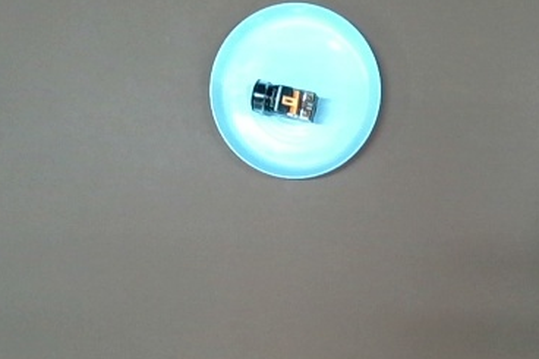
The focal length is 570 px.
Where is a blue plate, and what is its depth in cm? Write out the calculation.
Position in the image: (303, 46)
Endpoints: (295, 3), (295, 178)
Span in pixels = 178 − 3 = 175 px
Actual span ≈ 18.5 cm
Depth = focal length × actual span / span in pixels = 570 × 18.5 / 175 = 60.3 cm
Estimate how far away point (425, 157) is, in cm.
63.1
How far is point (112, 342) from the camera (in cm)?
66.7
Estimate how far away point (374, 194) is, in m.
0.638
